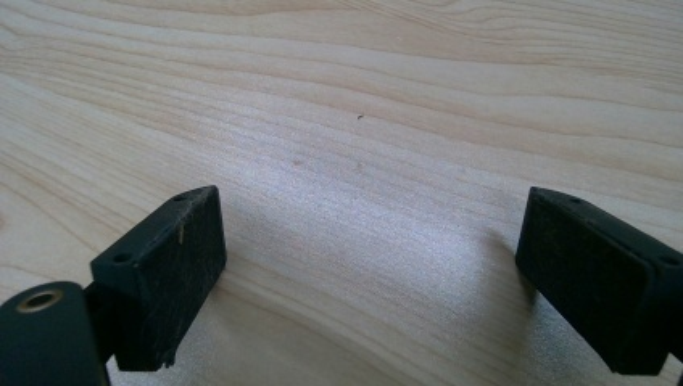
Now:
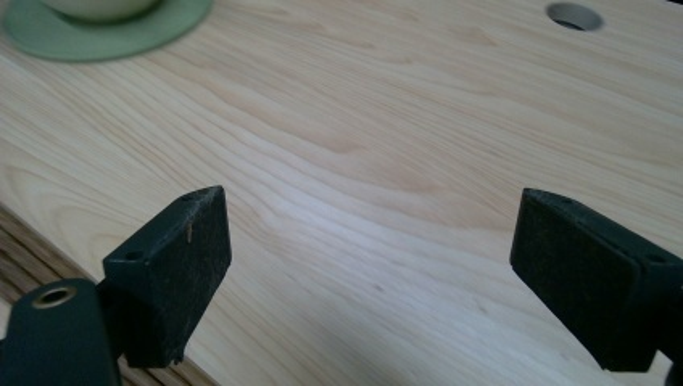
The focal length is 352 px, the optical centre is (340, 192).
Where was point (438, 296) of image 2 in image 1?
[215, 84]
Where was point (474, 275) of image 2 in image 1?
[263, 57]
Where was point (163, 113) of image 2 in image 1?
out of view
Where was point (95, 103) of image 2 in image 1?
out of view
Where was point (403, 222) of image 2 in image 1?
[182, 20]
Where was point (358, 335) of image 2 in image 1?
[106, 137]
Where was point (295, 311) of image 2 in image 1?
[27, 126]
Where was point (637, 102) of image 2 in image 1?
out of view
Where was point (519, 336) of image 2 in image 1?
[309, 107]
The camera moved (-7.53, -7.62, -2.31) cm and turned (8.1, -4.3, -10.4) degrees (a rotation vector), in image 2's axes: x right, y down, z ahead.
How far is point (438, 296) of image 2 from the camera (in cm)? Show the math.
Same point in image 1: (215, 84)
Lens distortion: small
With the camera's turn undone = (215, 84) rotated by (-8.1, 4.3, 10.4) degrees = (264, 121)
Parallax in y = 121 − 296 = -175 px
Pixels from centre = 121 − 192 = -71 px
Depth = (focal length × move down − pixels from centre × move ahead) ÷ parallax = (352 × (-7.62) − (-71) × (-2.31)) ÷ (-175) = (-2682.24 − 164.01) ÷ (-175) = -2846.25 ÷ (-175) = 16.3 cm
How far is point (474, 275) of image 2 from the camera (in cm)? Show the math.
Same point in image 1: (263, 57)
Lens distortion: small
With the camera's turn undone = (263, 57) rotated by (-8.1, 4.3, 10.4) degrees = (313, 104)
Parallax in y = 104 − 275 = -171 px
Pixels from centre = 104 − 192 = -88 px
Depth = (focal length × move down − pixels from centre × move ahead) ÷ parallax = (352 × (-7.62) − (-88) × (-2.31)) ÷ (-171) = (-2682.24 − 203.28) ÷ (-171) = -2885.52 ÷ (-171) = 16.9 cm
